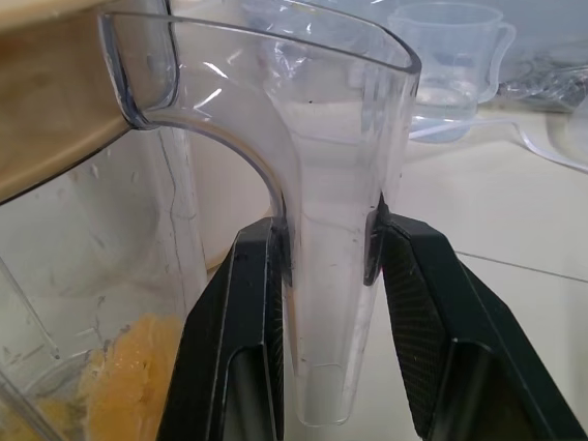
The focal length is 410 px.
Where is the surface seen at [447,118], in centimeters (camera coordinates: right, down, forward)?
(14.1, -9.4, 37.5)

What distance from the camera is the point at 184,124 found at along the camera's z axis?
84 mm

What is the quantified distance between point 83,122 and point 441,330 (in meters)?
0.069

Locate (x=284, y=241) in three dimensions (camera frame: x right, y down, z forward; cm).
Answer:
(-0.2, 0.5, 8.8)

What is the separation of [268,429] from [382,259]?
4.1cm

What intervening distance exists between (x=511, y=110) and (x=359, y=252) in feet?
1.312

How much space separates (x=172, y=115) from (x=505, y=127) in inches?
16.41

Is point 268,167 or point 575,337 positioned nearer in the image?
point 268,167

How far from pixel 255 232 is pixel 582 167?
1.244 ft

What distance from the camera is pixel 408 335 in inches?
2.96

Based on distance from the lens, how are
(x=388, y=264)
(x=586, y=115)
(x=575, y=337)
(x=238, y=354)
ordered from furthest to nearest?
1. (x=586, y=115)
2. (x=575, y=337)
3. (x=388, y=264)
4. (x=238, y=354)

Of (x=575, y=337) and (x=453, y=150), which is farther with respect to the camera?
(x=453, y=150)

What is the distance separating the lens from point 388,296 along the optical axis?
0.282 ft

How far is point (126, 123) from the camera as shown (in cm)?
7.7

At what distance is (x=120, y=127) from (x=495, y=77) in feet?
1.292

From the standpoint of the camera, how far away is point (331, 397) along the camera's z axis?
0.124 meters

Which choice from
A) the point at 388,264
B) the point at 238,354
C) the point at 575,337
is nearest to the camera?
the point at 238,354

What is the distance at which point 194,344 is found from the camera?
6.1 cm

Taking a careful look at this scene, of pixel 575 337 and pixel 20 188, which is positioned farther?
pixel 575 337

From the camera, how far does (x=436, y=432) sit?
0.223 feet

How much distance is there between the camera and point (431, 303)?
6.5 cm

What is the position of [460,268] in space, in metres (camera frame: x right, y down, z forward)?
(0.028, 0.008, 0.070)

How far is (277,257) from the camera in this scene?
81 millimetres
